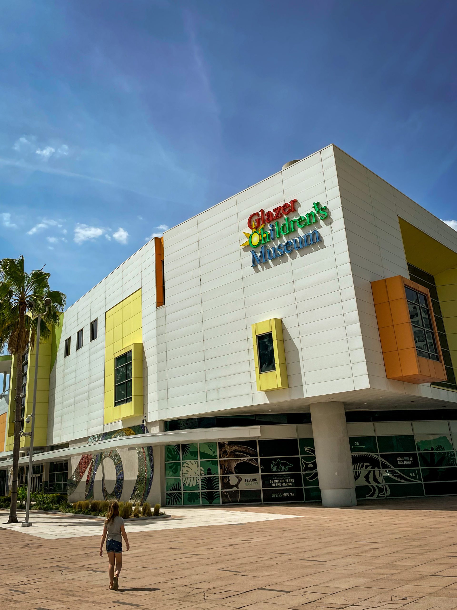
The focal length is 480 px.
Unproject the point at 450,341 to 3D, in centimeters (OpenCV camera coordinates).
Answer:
(1709, 282, 3706)

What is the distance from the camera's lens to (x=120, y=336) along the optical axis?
1577 inches

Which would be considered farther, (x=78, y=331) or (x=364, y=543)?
(x=78, y=331)

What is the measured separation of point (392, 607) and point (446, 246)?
33.3 meters

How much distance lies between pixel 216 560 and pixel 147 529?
8.92 m

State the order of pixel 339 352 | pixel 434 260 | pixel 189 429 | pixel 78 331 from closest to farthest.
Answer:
pixel 339 352, pixel 189 429, pixel 434 260, pixel 78 331

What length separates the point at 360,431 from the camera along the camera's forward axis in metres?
30.8

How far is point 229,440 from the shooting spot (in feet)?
98.6

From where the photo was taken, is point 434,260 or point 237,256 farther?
point 434,260

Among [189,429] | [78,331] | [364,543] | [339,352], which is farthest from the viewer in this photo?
[78,331]

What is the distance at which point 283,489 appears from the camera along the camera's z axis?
97.0 feet

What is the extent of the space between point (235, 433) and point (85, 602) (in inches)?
796

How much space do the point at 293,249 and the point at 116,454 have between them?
21.6 m

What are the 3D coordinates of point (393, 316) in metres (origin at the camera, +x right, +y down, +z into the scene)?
(8.57, 0.60, 25.09)

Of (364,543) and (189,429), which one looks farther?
(189,429)

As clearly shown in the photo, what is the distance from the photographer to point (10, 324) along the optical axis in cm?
3266

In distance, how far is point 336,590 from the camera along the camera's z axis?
7949 mm

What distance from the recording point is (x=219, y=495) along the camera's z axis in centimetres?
2972

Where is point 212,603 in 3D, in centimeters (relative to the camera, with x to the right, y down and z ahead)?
(-26, 478, 774)

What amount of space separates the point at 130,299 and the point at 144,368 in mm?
6388

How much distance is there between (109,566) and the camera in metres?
11.4

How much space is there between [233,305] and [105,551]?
17.4 m

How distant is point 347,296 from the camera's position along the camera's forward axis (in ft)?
81.1
